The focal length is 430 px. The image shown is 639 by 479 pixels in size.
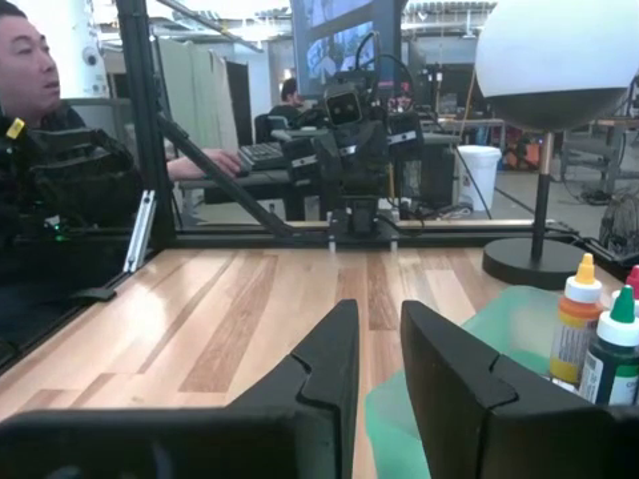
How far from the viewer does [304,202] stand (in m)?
1.181

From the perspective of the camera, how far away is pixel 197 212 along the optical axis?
107.5 centimetres

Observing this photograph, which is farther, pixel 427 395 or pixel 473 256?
pixel 473 256

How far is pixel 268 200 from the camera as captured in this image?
1155mm

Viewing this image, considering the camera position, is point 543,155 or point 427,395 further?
point 543,155

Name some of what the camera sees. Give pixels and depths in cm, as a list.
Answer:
- table (211, 313): 54.8 cm

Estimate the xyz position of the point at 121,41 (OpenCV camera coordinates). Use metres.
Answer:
(-0.315, -0.316, 0.700)

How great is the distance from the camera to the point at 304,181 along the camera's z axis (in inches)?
23.95

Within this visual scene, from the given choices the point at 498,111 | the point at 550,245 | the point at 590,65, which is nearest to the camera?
the point at 590,65

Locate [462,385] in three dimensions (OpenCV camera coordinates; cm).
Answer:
(2.2, 2.2, 6.5)

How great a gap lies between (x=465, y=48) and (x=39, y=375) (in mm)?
4641

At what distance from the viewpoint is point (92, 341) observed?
0.494 meters

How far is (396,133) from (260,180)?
1.978 feet

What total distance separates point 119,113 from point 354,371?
2324 millimetres

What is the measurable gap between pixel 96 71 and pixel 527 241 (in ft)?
11.750

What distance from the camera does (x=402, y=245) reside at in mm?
768

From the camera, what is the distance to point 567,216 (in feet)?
13.077

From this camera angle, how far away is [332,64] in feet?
4.058
